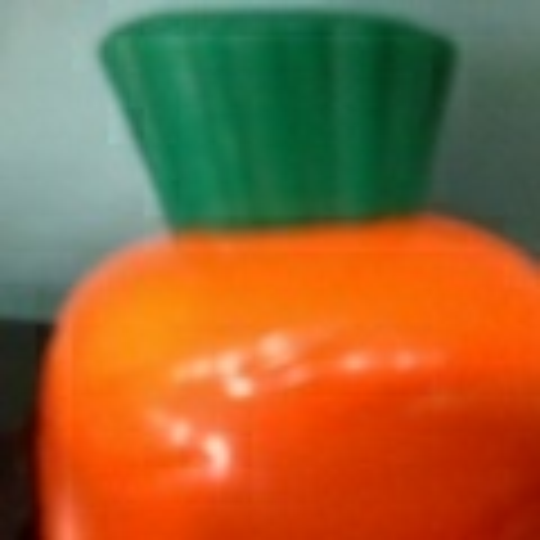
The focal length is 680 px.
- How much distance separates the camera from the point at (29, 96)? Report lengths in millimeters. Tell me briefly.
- Roughly 154 mm from the viewpoint.
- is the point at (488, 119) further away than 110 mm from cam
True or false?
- True
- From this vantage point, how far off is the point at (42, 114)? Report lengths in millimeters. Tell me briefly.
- Approximately 154 mm.
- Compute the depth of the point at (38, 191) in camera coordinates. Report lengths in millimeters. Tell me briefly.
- Maybe 154 mm.
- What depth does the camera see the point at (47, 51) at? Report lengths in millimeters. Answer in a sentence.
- I'd say 155 mm.
